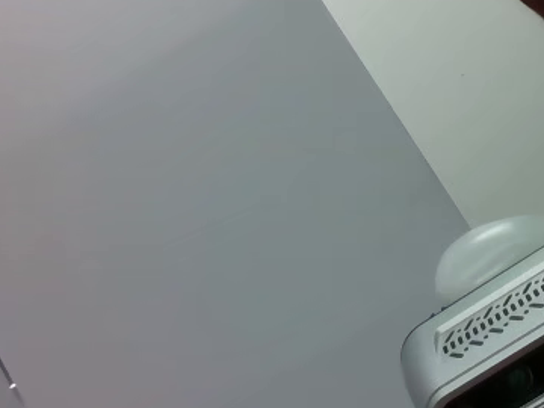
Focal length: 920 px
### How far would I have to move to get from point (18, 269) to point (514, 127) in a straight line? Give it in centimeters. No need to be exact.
164

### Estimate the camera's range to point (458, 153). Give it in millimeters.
2296

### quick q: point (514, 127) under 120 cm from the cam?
no

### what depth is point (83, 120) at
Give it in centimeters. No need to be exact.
87

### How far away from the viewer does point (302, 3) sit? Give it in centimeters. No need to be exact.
83

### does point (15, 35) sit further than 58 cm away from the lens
yes

